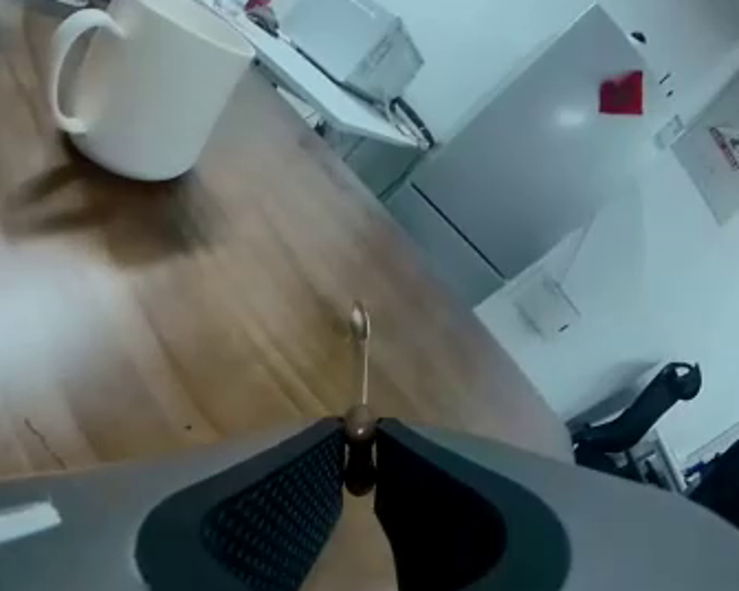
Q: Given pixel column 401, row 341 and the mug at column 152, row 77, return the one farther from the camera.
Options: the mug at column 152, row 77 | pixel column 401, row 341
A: pixel column 401, row 341
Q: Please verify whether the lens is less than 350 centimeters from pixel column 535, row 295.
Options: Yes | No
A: Yes
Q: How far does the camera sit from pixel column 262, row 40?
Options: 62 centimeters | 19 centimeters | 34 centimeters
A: 62 centimeters
